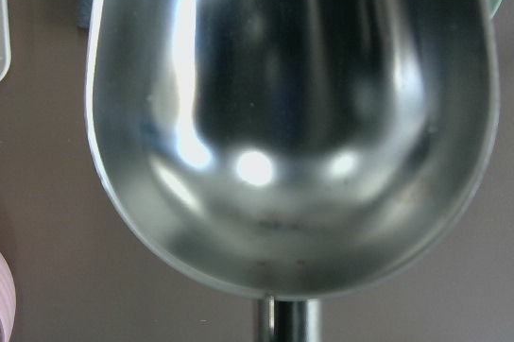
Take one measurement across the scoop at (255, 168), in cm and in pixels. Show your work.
Real size ~ 9.0 cm
Edge pixels: (96, 168), (486, 168)
Apparent size = 486 - 96 = 390 px
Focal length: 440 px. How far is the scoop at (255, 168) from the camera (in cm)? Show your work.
Depth = focal length * real size / apparent size = 440 * 9.0 / 390 = 10.2 cm
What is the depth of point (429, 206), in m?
0.099
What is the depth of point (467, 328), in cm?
53.6
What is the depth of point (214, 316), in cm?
50.8
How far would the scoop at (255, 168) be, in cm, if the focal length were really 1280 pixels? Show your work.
Depth = focal length * real size / apparent size = 1280 * 9.0 / 390 = 29.5 cm
